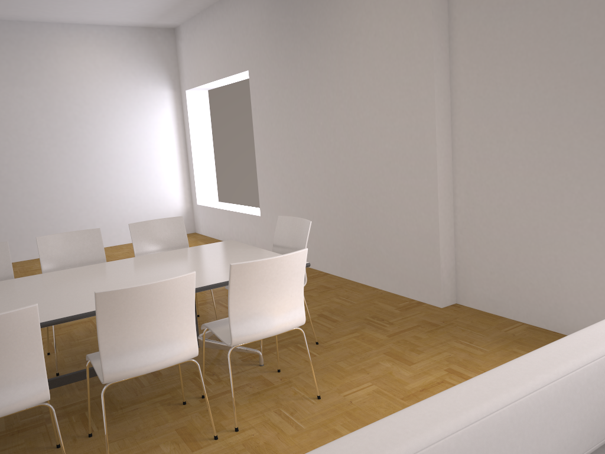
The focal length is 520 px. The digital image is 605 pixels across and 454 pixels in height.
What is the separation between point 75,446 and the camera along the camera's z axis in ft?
9.14

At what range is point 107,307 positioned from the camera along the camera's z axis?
93.3 inches

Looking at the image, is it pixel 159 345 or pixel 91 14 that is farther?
pixel 91 14

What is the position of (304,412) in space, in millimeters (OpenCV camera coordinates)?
(12, 1112, 2969)

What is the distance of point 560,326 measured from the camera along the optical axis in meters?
3.80

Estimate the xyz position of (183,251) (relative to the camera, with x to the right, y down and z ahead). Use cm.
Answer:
(-93, 28, 410)

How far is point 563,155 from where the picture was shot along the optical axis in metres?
3.60

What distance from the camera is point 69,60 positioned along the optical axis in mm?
8010

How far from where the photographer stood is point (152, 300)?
2.46 m

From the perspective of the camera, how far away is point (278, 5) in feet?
19.8

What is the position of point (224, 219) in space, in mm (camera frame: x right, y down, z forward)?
(-1212, 47, 8169)

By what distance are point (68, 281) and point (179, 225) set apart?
1.32 meters

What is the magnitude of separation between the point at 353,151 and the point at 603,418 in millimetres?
3967

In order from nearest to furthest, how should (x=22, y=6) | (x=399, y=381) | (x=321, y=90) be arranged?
(x=399, y=381)
(x=321, y=90)
(x=22, y=6)

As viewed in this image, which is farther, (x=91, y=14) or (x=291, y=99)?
(x=91, y=14)

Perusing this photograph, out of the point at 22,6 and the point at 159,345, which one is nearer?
the point at 159,345

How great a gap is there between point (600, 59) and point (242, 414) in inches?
122

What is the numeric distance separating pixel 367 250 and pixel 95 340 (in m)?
2.64

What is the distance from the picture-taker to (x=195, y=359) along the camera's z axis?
3.81 meters

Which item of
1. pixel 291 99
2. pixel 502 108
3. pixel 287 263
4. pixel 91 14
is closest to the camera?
pixel 287 263

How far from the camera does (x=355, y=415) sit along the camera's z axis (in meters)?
2.90

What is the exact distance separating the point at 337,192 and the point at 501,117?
6.65 ft

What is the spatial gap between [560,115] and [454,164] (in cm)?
100
